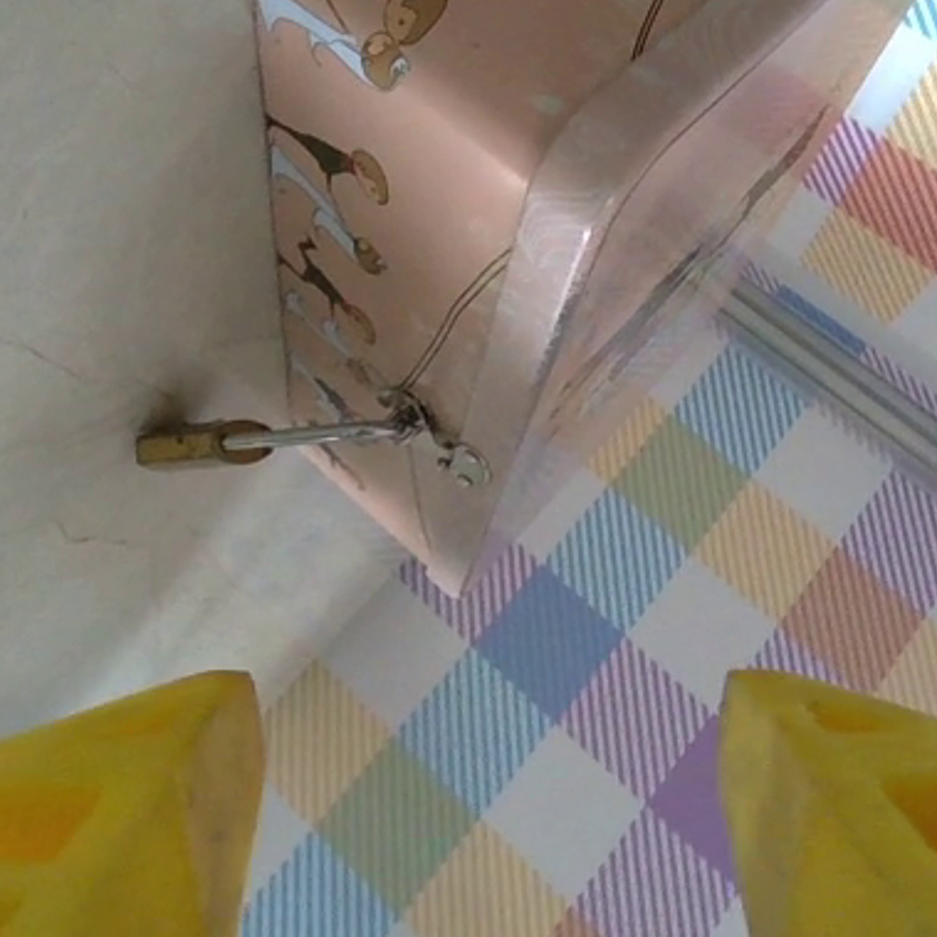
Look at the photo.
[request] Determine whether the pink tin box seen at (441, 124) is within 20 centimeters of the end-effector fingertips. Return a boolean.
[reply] true
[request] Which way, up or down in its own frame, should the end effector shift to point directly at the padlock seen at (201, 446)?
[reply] down
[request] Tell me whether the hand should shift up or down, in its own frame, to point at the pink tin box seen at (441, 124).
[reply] up
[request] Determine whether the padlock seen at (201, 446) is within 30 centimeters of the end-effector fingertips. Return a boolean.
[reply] true
